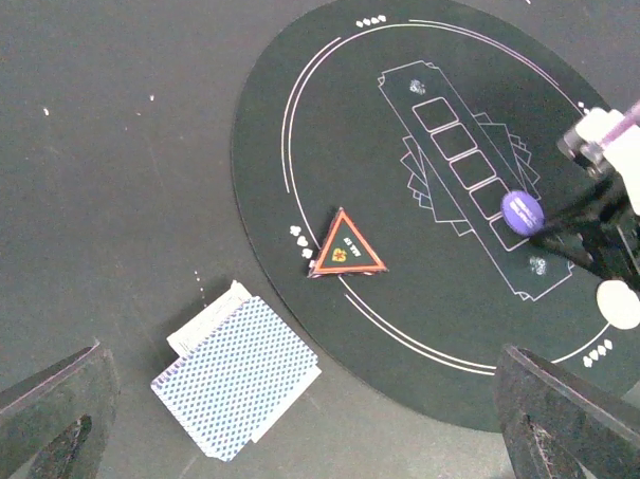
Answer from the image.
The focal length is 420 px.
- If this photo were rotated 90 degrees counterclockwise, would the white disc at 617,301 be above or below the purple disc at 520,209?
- Above
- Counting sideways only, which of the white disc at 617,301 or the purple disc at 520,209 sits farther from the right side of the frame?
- The purple disc
